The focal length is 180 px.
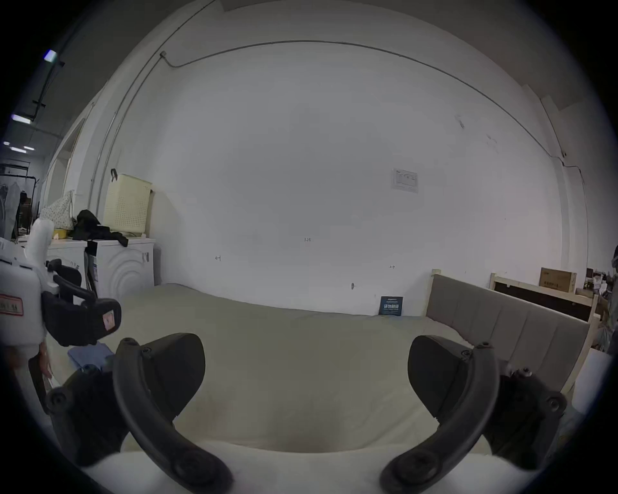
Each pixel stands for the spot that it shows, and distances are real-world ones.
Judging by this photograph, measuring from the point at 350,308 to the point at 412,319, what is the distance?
43.8 centimetres

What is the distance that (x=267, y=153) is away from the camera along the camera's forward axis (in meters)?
1.192

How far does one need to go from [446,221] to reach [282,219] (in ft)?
4.075

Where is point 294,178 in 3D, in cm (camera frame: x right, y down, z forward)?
(-9.6, -47.1, 118.9)

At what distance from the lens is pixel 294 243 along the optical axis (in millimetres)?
1197

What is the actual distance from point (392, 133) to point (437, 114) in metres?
0.649

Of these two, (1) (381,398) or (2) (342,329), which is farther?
(2) (342,329)

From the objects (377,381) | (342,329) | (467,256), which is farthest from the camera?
(467,256)

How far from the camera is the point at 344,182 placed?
3.859 feet

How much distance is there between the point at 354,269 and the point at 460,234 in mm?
944

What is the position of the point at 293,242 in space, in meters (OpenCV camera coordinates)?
(-0.101, -0.035, 1.197)

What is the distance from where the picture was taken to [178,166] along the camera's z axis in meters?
1.224

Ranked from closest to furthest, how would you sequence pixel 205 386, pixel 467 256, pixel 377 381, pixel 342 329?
pixel 205 386, pixel 377 381, pixel 342 329, pixel 467 256

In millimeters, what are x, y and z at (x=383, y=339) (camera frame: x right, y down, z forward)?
(365, 452, 774)

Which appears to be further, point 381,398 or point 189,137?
point 189,137

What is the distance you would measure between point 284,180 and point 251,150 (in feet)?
1.233

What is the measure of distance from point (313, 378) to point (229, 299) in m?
0.931

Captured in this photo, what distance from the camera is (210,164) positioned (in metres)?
1.212

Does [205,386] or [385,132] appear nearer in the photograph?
[205,386]

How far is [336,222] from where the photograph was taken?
1.185m

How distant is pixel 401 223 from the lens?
116.6 cm

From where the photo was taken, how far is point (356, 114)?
1155 mm

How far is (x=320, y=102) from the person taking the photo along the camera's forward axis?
1163mm
